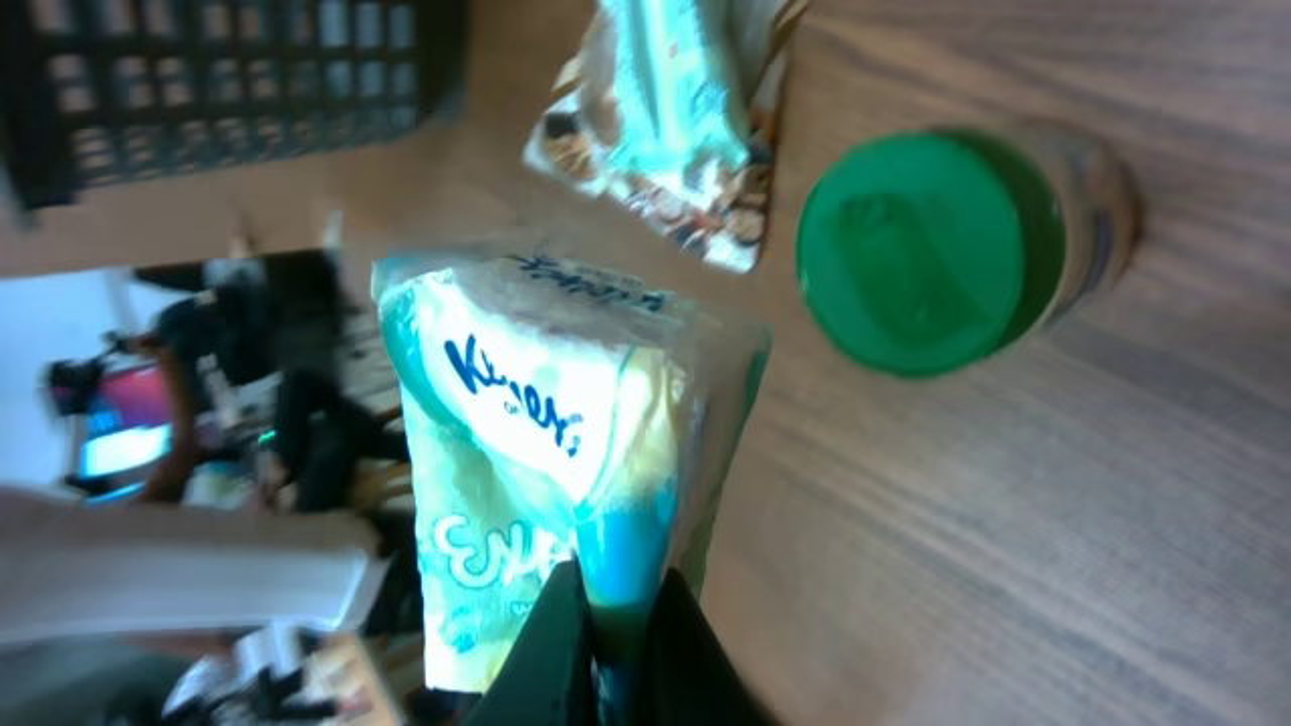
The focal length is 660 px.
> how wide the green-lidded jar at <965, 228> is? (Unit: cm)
5.6 cm.
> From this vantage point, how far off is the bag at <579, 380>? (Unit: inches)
3.5 in.
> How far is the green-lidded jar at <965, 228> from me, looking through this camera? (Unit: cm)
15.5 cm.
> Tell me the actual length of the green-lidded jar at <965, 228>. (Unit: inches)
3.9 in.
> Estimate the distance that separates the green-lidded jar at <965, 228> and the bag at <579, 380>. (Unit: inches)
4.5 in.
